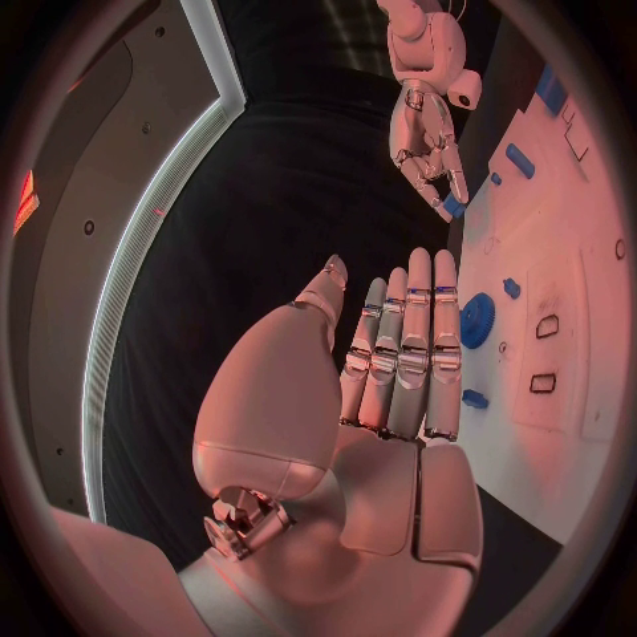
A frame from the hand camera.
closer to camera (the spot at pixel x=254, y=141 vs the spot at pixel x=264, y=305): The spot at pixel x=264, y=305
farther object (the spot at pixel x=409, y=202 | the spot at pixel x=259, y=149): The spot at pixel x=259, y=149
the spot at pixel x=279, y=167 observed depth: 77.2 cm
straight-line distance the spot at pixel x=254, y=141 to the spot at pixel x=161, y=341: 105.1 cm
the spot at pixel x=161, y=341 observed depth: 64.5 cm
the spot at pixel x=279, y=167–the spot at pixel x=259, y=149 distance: 23.8 cm
